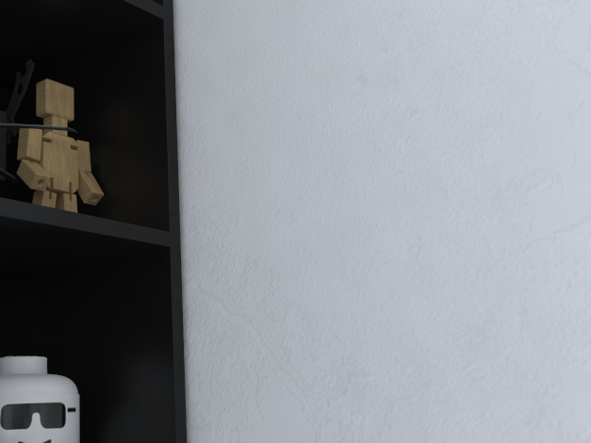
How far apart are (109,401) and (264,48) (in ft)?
1.59

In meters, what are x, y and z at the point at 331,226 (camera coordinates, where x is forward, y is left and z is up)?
(0.93, -0.04, -0.01)

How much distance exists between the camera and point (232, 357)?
3.22ft

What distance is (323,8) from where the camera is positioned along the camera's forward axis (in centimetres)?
98

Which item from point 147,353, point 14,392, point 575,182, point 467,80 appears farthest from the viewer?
point 147,353

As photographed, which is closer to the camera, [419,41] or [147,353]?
[419,41]

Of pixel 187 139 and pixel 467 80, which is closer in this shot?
pixel 467 80

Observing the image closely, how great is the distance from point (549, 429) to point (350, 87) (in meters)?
0.42

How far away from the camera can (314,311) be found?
3.03ft

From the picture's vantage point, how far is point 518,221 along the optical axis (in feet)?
2.65

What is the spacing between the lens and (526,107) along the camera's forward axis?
32.4 inches

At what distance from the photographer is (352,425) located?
0.88m

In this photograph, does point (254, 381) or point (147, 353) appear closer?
point (254, 381)

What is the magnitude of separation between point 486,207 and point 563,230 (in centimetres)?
8

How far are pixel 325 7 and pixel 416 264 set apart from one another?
33 centimetres

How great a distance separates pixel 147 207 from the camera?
3.49ft

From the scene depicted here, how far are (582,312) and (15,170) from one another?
843 mm

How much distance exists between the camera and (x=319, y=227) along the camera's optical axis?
94 centimetres

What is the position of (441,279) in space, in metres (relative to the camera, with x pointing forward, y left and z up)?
(0.84, -0.15, -0.06)

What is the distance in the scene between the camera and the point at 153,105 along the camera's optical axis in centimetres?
108

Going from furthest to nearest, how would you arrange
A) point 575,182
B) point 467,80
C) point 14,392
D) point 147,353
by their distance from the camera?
point 147,353 > point 14,392 > point 467,80 > point 575,182

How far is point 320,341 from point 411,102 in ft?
0.90

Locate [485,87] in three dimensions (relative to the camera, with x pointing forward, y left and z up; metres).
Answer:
(0.85, -0.19, 0.13)
